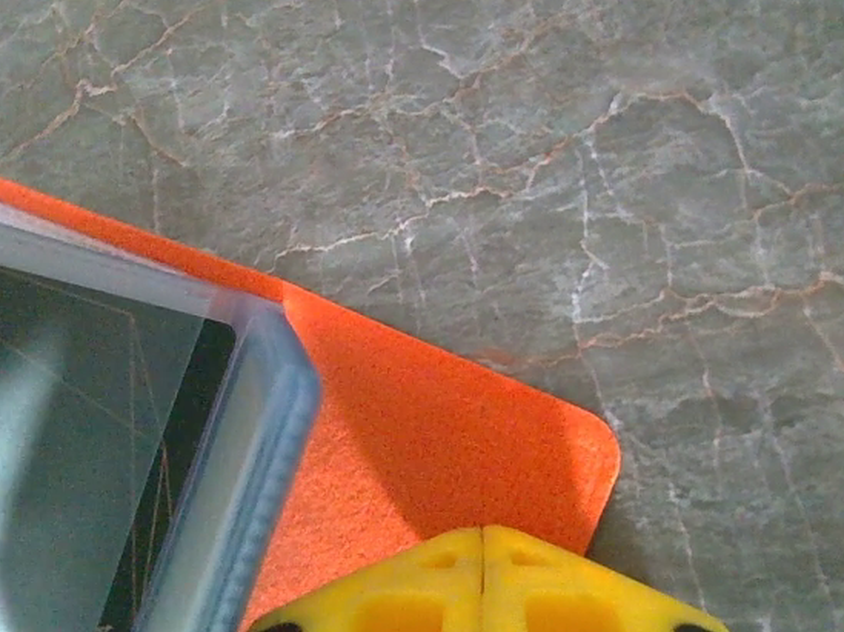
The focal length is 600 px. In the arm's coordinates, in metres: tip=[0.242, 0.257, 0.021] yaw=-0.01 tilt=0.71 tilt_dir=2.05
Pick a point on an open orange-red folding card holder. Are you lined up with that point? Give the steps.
Open orange-red folding card holder: pixel (434, 428)
Going straight down, the gripper lands at: (501, 550)
Error right in the picture ≈ -0.011 m
Error up in the picture ≈ 0.020 m
Picture right, in the arm's axes = (cos(yaw), sin(yaw)) = (cos(-0.01), sin(-0.01)) = (1.000, -0.010)
Picture up, in the arm's axes = (-sin(yaw), cos(yaw)) = (0.010, 1.000)
Move = error right · picture right + error up · picture up = -0.011 · (1.000, -0.010) + 0.020 · (0.010, 1.000) = (-0.011, 0.020) m
Goal = tip + move = (0.242, 0.257) + (-0.011, 0.020) = (0.231, 0.277) m
Length of the move = √((-0.011)² + 0.020²) = 0.023 m
Lined up (within 0.02 m)? 0.023 ≥ 0.02, so no
